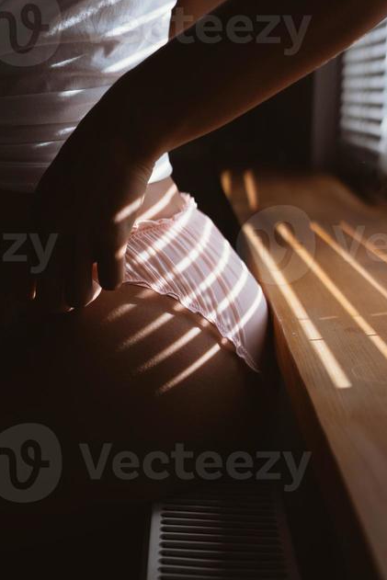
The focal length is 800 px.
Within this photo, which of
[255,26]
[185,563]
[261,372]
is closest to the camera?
[255,26]

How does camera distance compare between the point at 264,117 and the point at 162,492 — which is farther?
the point at 264,117

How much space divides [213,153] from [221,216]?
0.29 metres

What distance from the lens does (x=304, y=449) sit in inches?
41.1

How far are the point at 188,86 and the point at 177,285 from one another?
0.88 ft

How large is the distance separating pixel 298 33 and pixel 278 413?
2.42ft

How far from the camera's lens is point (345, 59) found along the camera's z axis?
2298mm

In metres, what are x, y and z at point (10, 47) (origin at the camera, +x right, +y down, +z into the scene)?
(-0.18, -0.24, 0.76)

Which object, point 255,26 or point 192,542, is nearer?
point 255,26

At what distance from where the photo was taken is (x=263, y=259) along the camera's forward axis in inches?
47.5

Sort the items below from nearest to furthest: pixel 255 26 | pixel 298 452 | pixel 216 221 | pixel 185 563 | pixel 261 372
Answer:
pixel 255 26 < pixel 185 563 < pixel 261 372 < pixel 298 452 < pixel 216 221

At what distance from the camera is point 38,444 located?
73 cm

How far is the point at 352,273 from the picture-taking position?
44.3 inches

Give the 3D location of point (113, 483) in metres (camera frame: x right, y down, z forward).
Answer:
(-0.07, 0.18, 0.74)

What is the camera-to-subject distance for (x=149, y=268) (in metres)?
0.81

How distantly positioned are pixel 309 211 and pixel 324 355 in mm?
933

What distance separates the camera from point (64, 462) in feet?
2.39

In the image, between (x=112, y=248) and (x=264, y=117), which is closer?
(x=112, y=248)

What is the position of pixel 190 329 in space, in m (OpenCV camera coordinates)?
(0.00, 0.04, 0.79)

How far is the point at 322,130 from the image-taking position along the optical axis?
7.92 ft

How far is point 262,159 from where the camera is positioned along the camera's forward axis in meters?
2.47

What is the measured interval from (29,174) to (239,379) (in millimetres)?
297

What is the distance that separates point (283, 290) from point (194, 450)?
1.01ft
